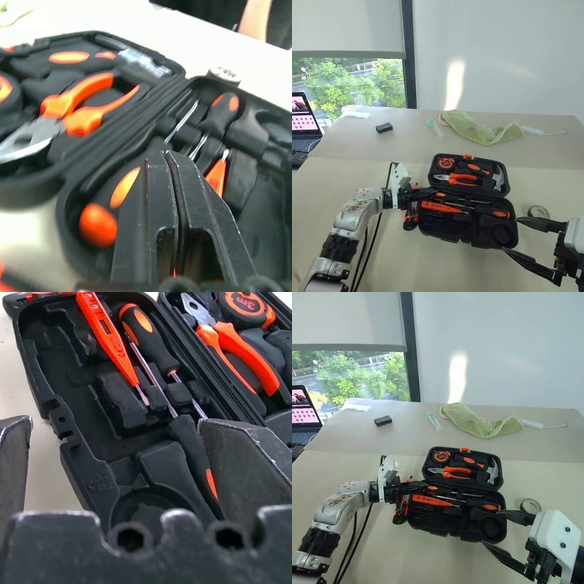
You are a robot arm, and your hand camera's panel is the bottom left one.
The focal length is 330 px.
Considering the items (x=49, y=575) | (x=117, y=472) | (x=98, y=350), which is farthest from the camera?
(x=98, y=350)

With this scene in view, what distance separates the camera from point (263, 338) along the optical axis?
0.321m

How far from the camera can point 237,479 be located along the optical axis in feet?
0.283

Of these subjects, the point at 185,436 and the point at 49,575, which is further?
the point at 185,436

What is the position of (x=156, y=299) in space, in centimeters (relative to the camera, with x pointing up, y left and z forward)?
(14.1, -1.1, 32.8)

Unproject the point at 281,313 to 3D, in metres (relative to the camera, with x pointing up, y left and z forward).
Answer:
(0.127, -0.136, 0.347)

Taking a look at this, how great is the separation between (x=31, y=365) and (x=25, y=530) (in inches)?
7.86

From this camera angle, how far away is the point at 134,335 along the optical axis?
0.908 ft

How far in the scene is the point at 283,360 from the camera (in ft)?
1.004

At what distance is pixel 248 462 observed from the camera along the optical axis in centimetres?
7.9

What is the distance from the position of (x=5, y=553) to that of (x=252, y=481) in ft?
0.179

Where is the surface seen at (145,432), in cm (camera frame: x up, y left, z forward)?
(0.5, 0.1, 24.1)

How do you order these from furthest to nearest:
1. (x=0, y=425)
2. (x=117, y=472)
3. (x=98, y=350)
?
1. (x=98, y=350)
2. (x=117, y=472)
3. (x=0, y=425)

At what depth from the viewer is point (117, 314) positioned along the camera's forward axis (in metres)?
0.287

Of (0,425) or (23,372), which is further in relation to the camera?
(23,372)

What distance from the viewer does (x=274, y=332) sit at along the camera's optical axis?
0.327 m

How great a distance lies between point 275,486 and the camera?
70 millimetres

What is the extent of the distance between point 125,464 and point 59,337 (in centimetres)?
12.8

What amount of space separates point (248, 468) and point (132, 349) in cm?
21.1

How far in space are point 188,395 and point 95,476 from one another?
0.333 feet

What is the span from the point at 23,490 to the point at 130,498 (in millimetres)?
123

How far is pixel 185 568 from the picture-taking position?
50 millimetres

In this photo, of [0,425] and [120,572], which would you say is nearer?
[120,572]
